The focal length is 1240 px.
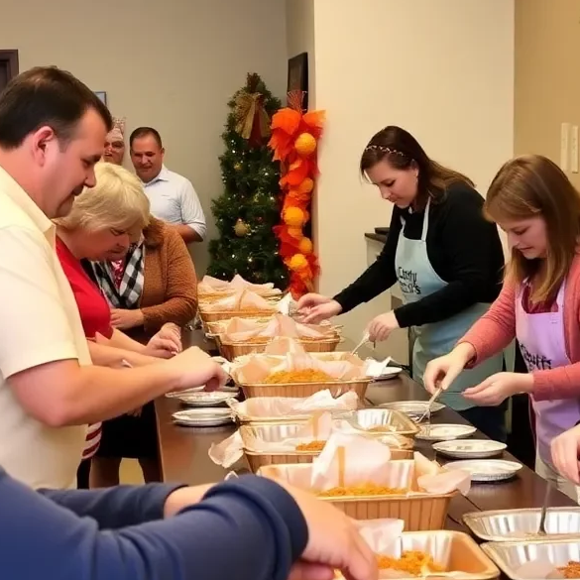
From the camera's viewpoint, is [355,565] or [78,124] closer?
[355,565]

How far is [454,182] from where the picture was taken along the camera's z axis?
4.21 m

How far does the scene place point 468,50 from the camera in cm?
628

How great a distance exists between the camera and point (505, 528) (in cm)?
217

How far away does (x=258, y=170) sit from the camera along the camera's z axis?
24.3ft

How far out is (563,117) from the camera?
5.50 metres

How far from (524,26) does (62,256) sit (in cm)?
358

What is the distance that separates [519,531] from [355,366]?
1356mm

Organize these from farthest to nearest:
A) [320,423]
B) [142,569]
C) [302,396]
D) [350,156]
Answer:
1. [350,156]
2. [302,396]
3. [320,423]
4. [142,569]

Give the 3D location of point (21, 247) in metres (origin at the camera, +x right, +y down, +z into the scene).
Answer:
(-0.42, -0.07, 1.96)

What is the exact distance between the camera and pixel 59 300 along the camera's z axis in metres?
2.02

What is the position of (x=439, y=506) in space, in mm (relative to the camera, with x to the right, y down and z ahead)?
(252, 363, 2069)

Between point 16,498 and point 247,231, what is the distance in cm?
642

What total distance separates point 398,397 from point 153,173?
3.85 m

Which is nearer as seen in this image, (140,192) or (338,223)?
(140,192)

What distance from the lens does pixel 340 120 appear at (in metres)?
6.32

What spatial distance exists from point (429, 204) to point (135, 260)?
1.10 m

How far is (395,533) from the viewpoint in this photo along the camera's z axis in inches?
73.5

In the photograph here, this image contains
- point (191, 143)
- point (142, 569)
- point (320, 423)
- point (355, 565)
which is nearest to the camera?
point (142, 569)

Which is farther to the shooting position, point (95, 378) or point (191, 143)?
point (191, 143)

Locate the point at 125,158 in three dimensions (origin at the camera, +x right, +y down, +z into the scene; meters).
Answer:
(-1.02, -0.82, 7.78)

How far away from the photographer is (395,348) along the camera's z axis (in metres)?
6.49

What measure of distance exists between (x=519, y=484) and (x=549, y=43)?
11.6 feet
